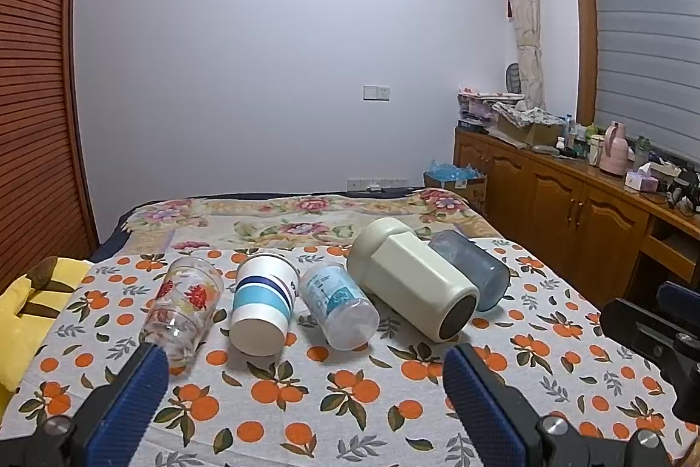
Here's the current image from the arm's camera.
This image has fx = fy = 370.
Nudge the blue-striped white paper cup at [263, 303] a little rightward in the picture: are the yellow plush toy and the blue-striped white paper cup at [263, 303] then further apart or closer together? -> further apart
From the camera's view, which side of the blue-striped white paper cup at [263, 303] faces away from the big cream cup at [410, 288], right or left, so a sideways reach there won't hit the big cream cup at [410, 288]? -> left
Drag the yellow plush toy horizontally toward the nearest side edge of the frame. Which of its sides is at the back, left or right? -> right
